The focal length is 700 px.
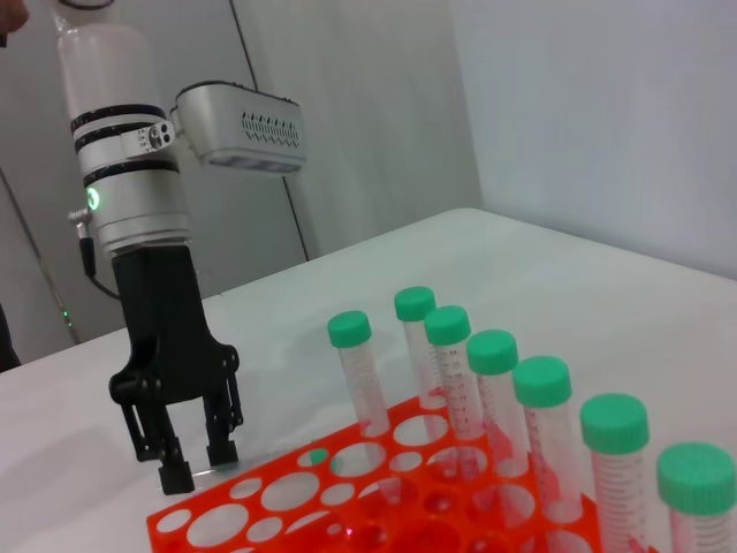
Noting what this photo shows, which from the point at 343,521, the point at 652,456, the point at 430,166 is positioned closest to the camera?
the point at 343,521

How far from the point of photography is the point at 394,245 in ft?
2.77

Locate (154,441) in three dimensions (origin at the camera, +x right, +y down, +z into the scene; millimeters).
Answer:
(-131, 97, 416)

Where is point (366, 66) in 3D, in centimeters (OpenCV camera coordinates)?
(-1.8, -42.4, 139.6)

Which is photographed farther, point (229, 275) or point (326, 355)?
point (229, 275)

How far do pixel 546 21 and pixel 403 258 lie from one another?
0.29m

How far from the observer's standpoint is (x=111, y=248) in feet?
1.35

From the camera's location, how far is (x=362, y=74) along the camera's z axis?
142.9cm

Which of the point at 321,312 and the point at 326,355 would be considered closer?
the point at 326,355

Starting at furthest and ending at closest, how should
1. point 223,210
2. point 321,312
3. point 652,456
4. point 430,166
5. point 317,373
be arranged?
1. point 223,210
2. point 430,166
3. point 321,312
4. point 317,373
5. point 652,456

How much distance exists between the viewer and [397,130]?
4.518 feet

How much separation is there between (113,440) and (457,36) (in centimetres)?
57.7

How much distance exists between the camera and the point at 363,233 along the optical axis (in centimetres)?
173.0

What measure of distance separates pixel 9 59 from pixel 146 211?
1727mm

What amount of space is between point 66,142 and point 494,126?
4.941 feet

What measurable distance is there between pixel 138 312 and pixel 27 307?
1.84 metres

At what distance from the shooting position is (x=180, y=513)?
14.56 inches

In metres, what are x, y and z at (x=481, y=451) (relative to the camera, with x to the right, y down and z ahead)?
(0.053, 0.086, 0.348)

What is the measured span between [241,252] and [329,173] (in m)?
0.53

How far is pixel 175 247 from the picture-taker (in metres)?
0.42

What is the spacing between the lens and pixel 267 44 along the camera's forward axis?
1.84 m

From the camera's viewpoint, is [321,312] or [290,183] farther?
[290,183]

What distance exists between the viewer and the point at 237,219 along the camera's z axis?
2.14 metres
